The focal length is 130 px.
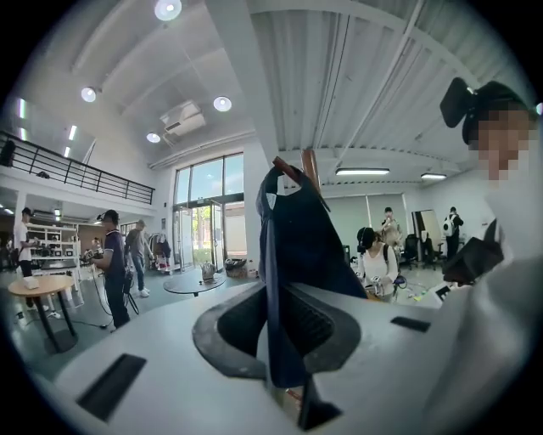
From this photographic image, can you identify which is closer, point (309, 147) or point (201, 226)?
point (309, 147)

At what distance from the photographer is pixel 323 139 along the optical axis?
6.005ft

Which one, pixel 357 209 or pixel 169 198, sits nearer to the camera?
pixel 357 209

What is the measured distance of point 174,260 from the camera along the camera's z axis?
448.3 centimetres

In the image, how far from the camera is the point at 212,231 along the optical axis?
4.018m

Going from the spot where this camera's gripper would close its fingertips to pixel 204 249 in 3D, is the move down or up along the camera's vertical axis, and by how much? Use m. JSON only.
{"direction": "down", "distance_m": 1.145}

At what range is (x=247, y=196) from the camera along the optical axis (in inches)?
168.99

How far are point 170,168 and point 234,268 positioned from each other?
5.519m

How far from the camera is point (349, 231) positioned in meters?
3.948

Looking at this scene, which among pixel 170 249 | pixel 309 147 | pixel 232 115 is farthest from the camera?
pixel 170 249

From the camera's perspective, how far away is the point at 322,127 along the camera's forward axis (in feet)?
5.004

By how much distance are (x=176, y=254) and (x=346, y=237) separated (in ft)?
21.806

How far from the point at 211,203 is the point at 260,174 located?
2056 millimetres

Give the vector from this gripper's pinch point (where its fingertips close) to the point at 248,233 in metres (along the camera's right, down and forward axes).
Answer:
(-0.884, 0.436, 4.067)

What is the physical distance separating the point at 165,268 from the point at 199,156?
4.721 meters

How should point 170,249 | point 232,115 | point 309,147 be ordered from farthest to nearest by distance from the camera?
point 170,249 > point 232,115 > point 309,147

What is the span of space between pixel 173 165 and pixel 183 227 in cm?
315.5

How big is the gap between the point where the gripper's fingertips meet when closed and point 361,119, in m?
2.233

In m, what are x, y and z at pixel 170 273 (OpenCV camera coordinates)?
(-3.827, 2.022, 3.770)

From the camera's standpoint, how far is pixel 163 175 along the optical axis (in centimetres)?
491.9

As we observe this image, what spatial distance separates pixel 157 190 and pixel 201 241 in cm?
355.6

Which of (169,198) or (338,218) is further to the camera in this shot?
(169,198)

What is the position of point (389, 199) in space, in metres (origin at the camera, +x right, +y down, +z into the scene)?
(4.329, -0.725, 3.845)

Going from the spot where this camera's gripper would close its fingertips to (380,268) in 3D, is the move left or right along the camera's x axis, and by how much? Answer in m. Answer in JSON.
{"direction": "right", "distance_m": 1.405}

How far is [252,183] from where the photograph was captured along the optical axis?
4317mm

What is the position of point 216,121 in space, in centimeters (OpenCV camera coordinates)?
(-215.4, -359.9, 387.8)

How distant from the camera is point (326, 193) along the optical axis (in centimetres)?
405.6
